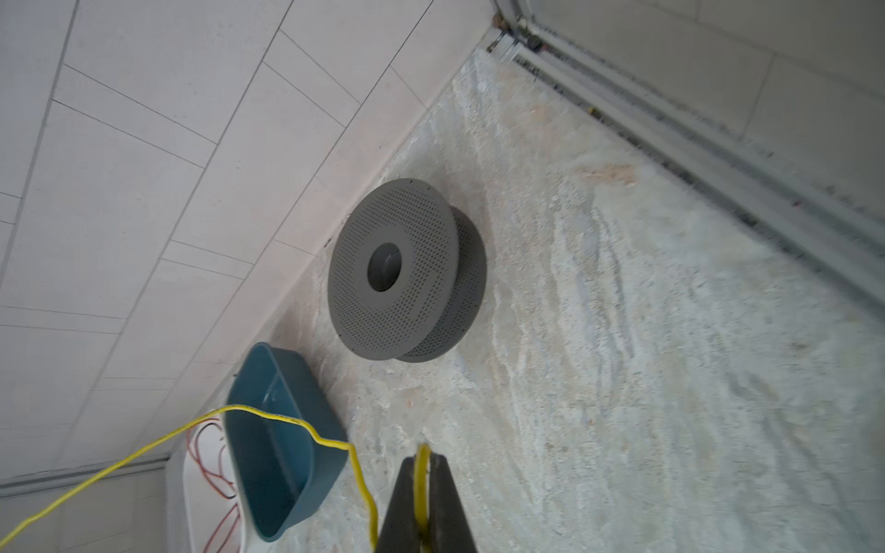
1. How many inches is the dark grey spool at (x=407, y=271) from the camera along each axis? The axes are x right, y down, z forward; give signed x, y, z.
(-0.8, -1.0, 13.2)
